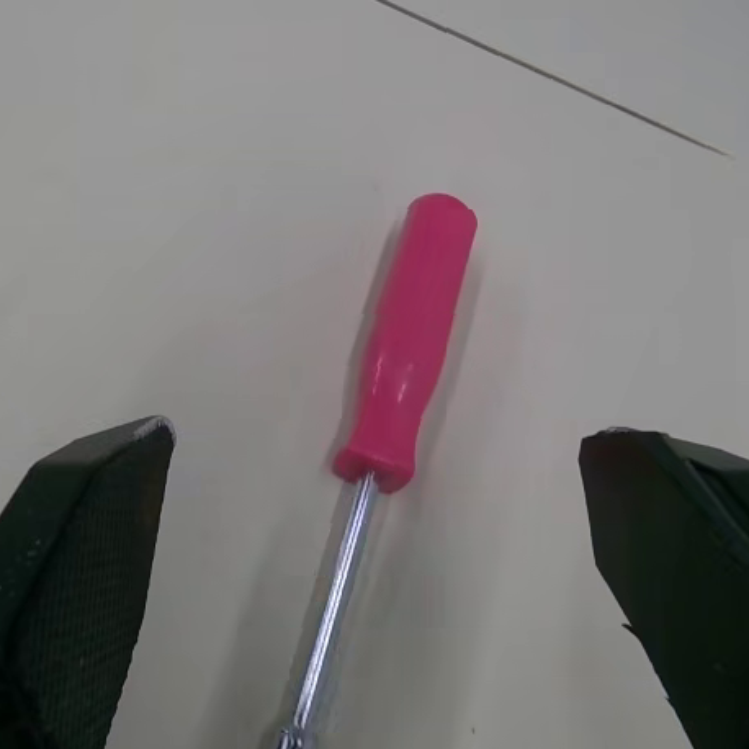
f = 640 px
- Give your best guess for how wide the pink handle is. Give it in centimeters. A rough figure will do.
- Approx. 2 cm
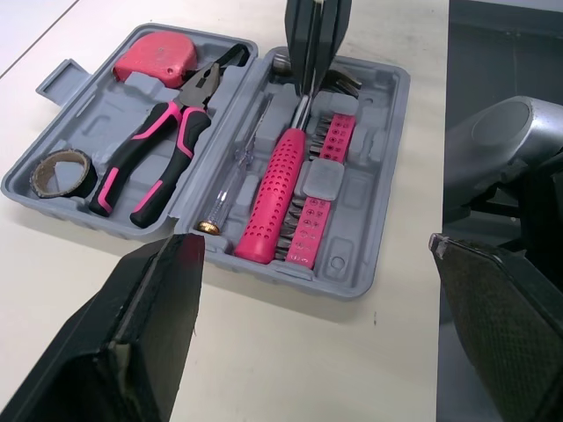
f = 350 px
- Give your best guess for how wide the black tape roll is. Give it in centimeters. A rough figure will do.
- Approx. 4 cm
